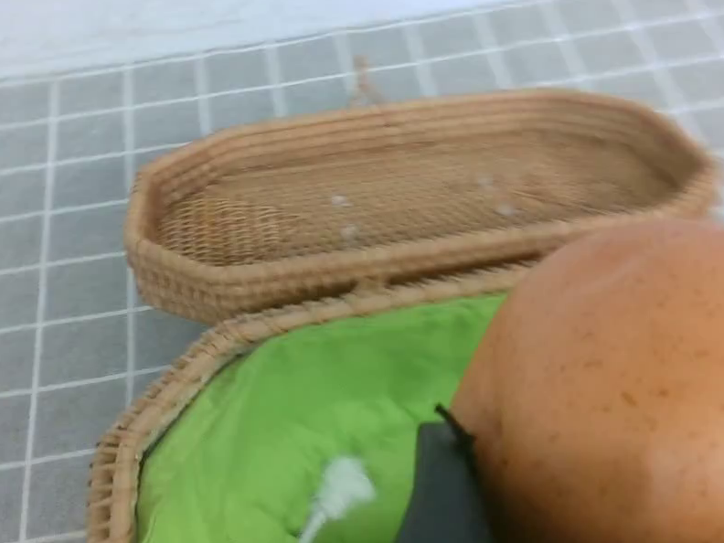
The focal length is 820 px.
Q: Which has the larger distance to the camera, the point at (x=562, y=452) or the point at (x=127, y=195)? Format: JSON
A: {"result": "point at (x=127, y=195)"}
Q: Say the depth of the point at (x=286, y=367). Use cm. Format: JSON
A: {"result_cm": 30.1}
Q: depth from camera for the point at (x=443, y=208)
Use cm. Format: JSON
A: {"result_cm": 44.1}
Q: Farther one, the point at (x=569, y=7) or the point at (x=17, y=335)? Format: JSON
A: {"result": "point at (x=569, y=7)"}
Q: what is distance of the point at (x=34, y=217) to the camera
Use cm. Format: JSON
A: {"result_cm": 48.8}
